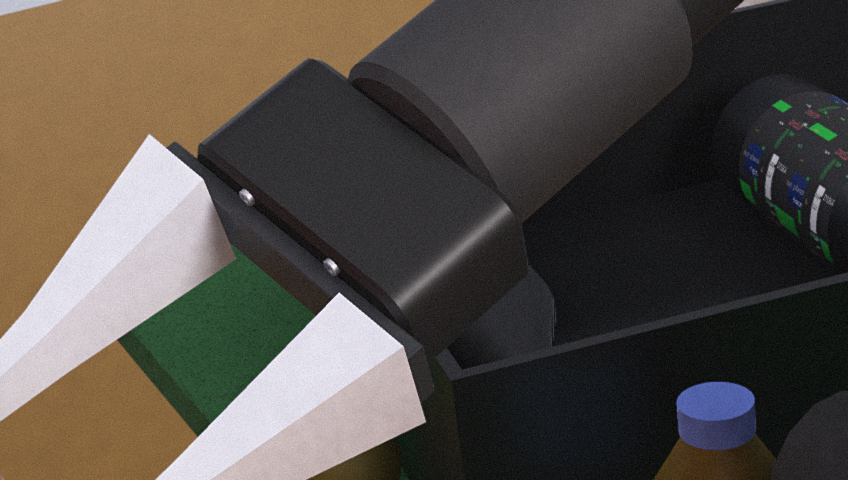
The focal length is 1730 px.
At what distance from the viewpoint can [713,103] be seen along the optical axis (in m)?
1.177

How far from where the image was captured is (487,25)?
0.454 metres

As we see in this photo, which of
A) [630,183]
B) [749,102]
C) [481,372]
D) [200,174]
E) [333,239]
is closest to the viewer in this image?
[333,239]

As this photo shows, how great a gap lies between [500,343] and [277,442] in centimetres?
49.2

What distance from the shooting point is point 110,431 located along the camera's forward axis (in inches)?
107.10

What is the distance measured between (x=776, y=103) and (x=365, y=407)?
71.0 cm

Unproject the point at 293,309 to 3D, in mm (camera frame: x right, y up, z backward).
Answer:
(-83, -44, -1102)

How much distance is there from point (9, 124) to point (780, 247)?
334.1cm

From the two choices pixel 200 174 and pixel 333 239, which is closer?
pixel 333 239

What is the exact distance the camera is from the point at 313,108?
1.519 feet

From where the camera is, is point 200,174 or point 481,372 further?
point 481,372

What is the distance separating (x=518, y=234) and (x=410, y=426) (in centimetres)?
5.6

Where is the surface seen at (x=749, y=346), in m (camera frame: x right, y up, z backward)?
(0.146, -0.048, -0.777)

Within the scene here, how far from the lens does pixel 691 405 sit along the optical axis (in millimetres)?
671

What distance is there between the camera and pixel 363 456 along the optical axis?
2.760 feet

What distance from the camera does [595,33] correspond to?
45.8 cm

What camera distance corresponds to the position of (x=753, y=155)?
1074 millimetres

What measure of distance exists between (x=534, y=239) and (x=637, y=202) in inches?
3.31

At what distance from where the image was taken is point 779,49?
1176mm

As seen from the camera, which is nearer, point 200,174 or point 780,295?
point 200,174

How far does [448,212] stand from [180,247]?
0.077m

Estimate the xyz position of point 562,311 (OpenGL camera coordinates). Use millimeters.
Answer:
(84, -43, -1046)

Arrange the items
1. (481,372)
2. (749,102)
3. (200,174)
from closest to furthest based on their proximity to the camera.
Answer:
(200,174) < (481,372) < (749,102)
